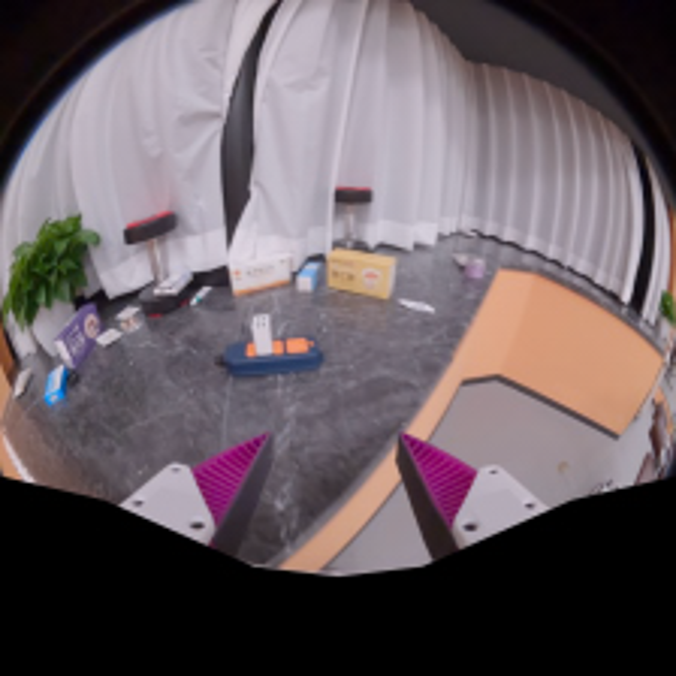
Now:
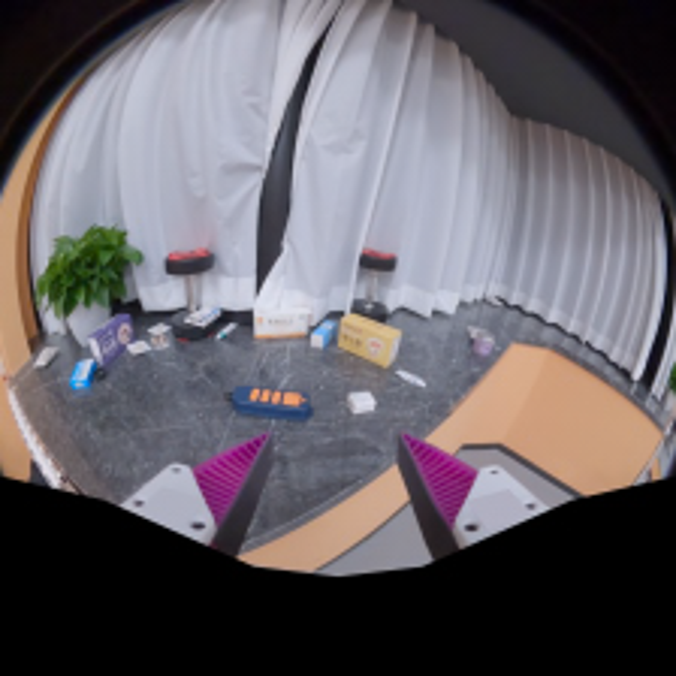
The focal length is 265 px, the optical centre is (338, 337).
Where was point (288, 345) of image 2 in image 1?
[273, 294]
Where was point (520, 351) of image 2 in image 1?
[507, 276]
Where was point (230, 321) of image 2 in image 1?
[203, 285]
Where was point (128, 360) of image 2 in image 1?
[99, 354]
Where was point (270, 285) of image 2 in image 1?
[241, 234]
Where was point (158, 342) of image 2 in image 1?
[129, 325]
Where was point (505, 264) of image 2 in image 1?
[474, 196]
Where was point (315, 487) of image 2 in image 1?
[356, 443]
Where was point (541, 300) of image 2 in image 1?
[516, 229]
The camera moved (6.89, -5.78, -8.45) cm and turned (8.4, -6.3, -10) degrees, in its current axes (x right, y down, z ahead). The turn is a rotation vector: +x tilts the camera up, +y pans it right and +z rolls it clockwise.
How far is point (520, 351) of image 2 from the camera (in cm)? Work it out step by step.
Same point in image 1: (507, 276)
Lens distortion: too large to triangulate
Estimated depth ≈ 116.0 cm
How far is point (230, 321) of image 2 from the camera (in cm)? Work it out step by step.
Same point in image 1: (203, 285)
Lens distortion: too large to triangulate
Estimated depth ≈ 89.6 cm
